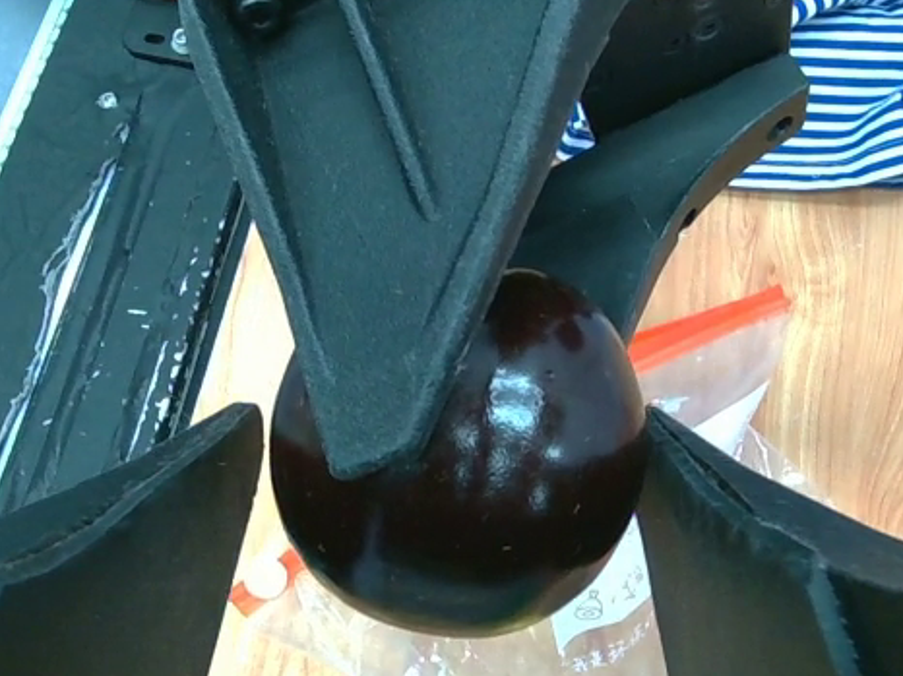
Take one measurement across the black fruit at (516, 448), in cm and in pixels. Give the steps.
Physical size ≈ 5.9 cm
Opposite edges: (289, 539), (640, 400)
Size in pixels = √((640 − 289)² + (539 − 400)²) = 378 px
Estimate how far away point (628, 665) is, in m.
0.333
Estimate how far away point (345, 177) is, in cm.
10.9
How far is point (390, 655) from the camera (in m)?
0.328
